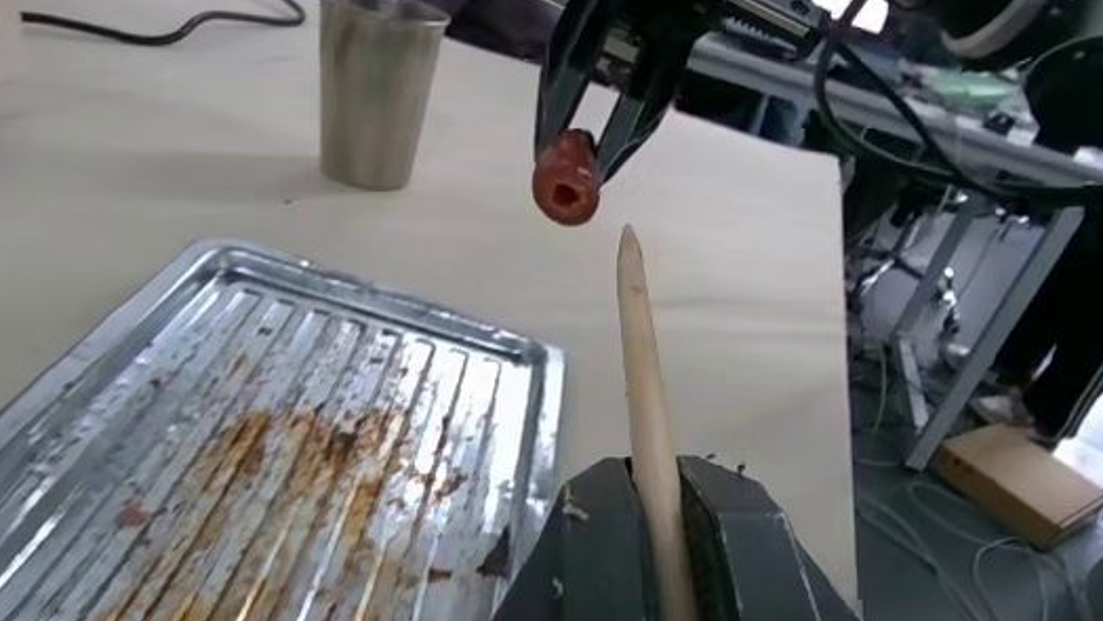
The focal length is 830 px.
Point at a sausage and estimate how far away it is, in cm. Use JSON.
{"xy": [565, 184], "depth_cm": 23.8}
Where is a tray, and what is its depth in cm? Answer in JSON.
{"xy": [219, 558], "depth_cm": 21.5}
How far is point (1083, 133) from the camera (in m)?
0.347
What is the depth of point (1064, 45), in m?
0.316
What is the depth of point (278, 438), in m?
0.258
